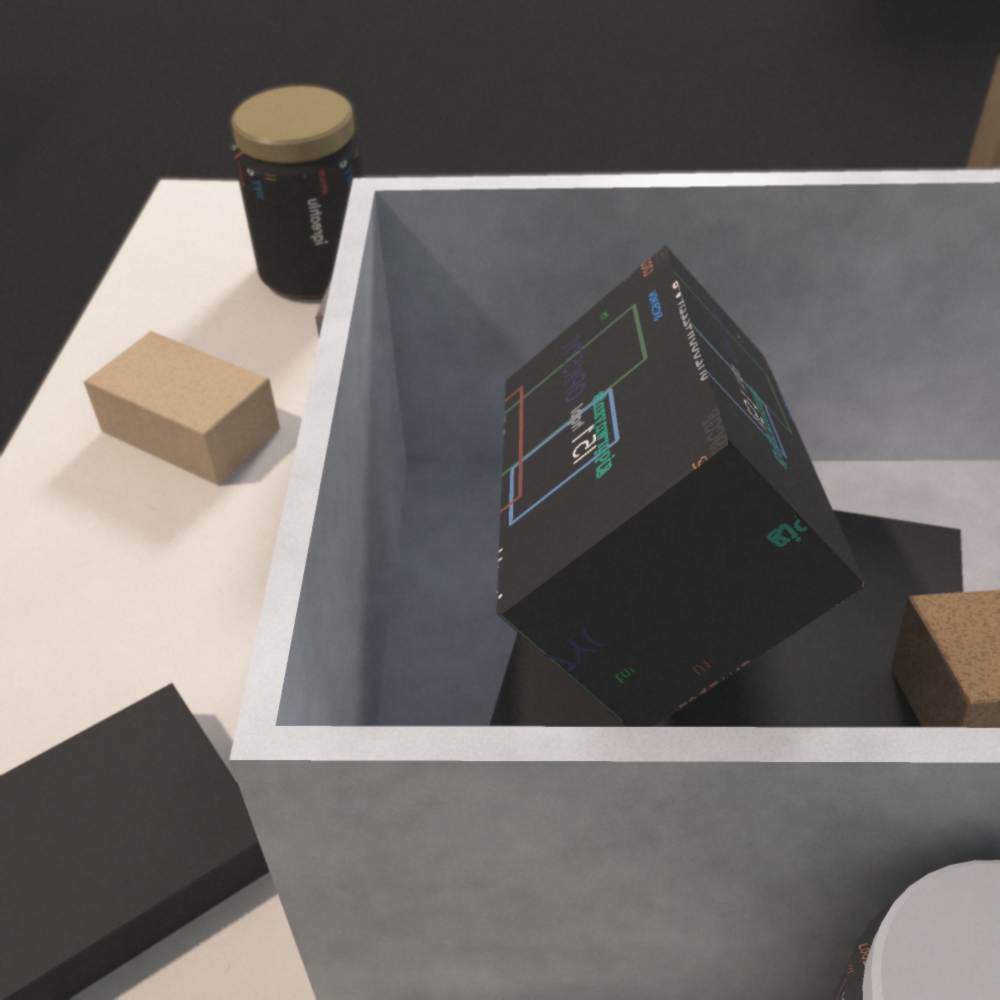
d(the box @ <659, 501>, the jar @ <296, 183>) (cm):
43.4
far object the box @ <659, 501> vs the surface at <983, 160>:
surface at <983, 160>
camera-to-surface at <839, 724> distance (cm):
41.6
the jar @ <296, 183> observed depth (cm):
67.4
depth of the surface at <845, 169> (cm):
230.3
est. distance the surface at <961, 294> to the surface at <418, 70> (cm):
234.8
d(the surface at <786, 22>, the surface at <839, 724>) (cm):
275.3
